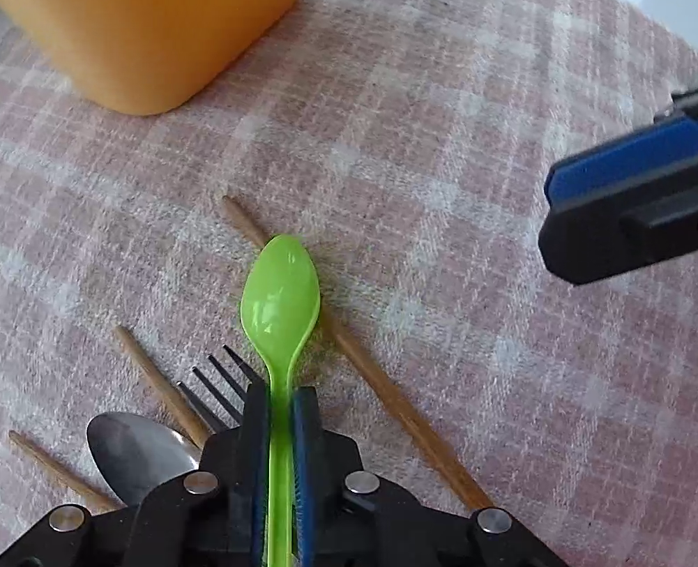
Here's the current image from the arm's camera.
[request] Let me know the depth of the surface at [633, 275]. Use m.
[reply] 0.148
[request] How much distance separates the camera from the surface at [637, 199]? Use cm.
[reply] 7.3
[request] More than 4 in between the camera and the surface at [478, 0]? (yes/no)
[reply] yes
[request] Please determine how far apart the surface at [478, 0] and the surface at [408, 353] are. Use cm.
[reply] 19.0
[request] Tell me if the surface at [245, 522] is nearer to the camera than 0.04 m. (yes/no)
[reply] no
